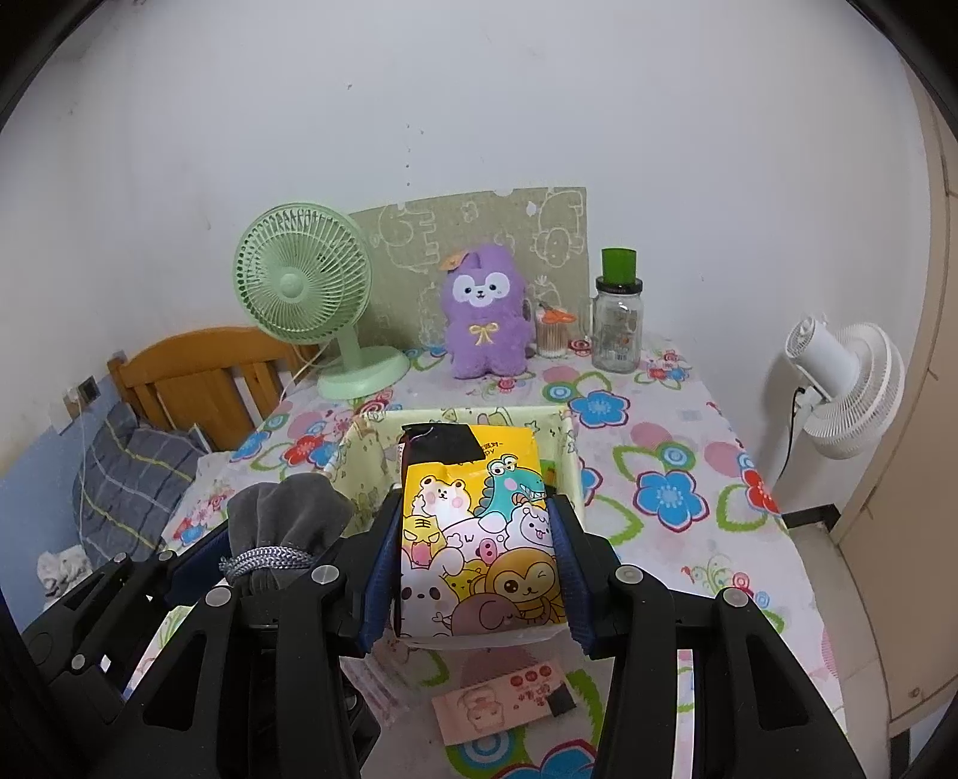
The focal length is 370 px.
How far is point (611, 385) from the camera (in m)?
0.512
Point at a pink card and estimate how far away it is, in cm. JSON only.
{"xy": [530, 693], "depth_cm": 19.1}
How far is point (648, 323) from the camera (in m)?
0.632
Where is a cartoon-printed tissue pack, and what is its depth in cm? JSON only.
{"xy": [477, 558], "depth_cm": 9.7}
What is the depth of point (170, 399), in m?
0.857
